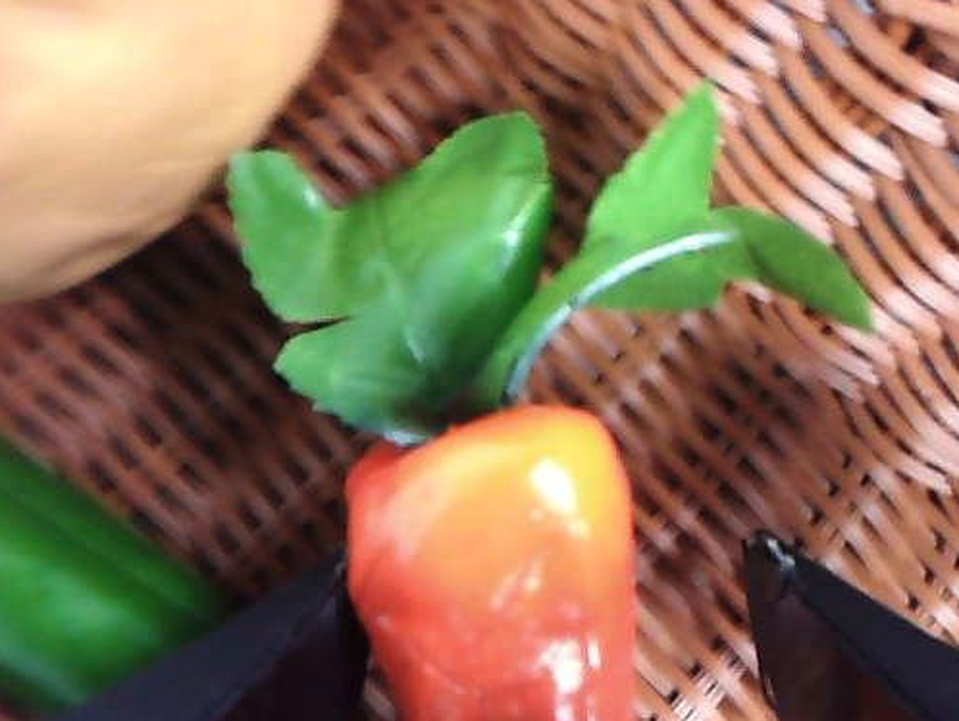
Which side edge, right or left, would the wicker basket at (933, 272) leave the frame through if it took the shortest horizontal path out?
Right.
Tracing a straight line with your finger from the tan-yellow potato toward the carrot, do you move right or left?
Right.
With y pointing up, when moving the mouse from the carrot to the tan-yellow potato, is the vertical offset negative or positive?
Positive.
Between the tan-yellow potato and the carrot, which has the smaller pixel column number, counting from the image's left edge: the tan-yellow potato or the carrot?
The tan-yellow potato.
